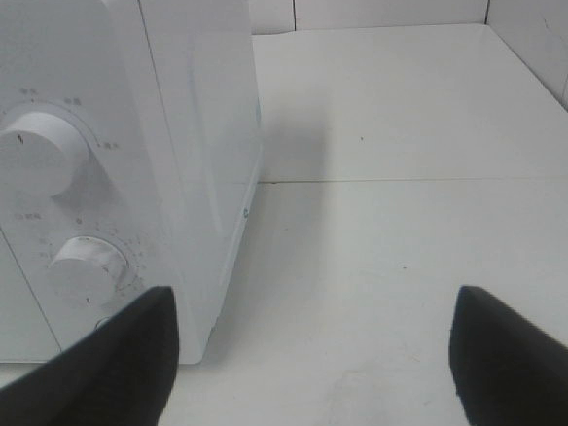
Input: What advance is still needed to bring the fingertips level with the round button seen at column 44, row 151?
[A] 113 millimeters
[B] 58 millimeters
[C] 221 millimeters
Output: A
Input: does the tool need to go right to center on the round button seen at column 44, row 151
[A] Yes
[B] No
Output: B
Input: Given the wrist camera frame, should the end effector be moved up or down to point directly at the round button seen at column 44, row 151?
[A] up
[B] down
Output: A
